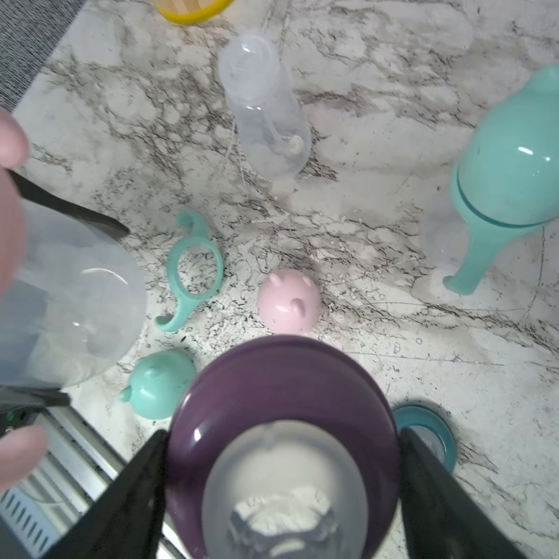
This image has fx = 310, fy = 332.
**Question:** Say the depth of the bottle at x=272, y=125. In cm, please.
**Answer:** 29.3 cm

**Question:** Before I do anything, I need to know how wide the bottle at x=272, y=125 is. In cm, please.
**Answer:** 5.9 cm

